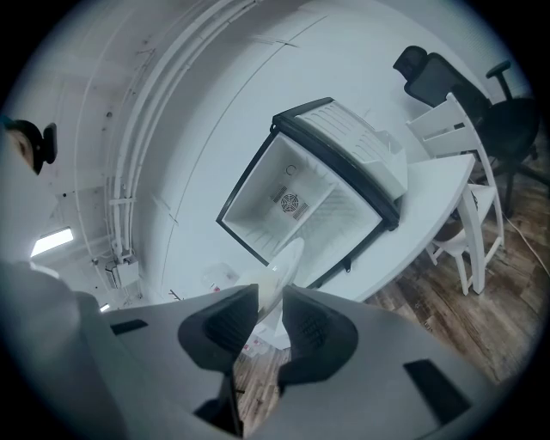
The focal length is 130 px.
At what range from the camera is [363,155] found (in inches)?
13.32

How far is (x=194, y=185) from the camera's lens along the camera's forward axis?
132.2cm

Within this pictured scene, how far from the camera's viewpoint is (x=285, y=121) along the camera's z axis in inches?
11.94

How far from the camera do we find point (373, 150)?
0.368 m

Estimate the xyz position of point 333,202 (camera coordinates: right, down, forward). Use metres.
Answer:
(0.277, -0.081, 0.544)

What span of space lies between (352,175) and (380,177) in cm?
7.9

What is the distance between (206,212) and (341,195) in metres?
1.320

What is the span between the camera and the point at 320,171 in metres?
0.418

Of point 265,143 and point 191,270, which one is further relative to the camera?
point 191,270

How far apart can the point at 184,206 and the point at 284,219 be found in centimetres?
141.3

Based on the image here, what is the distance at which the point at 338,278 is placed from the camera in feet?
1.313

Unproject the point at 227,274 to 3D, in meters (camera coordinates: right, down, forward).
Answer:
(-0.519, 0.641, 1.432)

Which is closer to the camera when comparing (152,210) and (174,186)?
(174,186)

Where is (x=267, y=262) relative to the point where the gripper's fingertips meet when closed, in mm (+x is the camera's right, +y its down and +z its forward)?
(-6, 102, 357)

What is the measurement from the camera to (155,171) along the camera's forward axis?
4.893 feet

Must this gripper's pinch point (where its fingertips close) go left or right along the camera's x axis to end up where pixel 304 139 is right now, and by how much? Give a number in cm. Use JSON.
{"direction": "right", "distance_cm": 9.7}

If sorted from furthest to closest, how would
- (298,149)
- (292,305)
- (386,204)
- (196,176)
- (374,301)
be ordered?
(196,176) > (374,301) > (298,149) > (386,204) > (292,305)

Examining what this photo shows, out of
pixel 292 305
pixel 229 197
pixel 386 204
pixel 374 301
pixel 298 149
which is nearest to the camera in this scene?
pixel 292 305

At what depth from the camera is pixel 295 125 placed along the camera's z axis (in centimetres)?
29.9

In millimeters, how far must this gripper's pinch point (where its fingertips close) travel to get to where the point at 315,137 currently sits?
351

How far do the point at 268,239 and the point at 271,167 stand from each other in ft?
1.018

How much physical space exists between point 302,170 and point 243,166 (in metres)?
0.731

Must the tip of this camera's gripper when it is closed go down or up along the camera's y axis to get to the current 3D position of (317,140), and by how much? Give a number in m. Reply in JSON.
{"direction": "up", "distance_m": 0.261}

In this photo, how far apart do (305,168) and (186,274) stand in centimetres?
220.3

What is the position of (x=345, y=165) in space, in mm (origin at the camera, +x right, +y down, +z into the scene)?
(192, -144, 296)

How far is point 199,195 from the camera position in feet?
4.361
